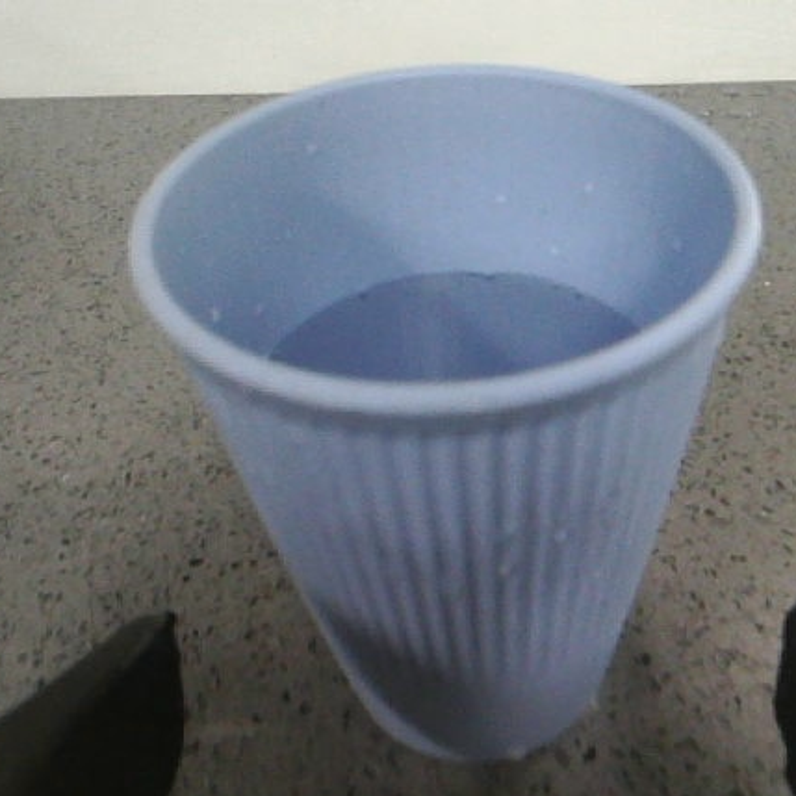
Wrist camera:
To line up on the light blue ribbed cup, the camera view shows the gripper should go up.
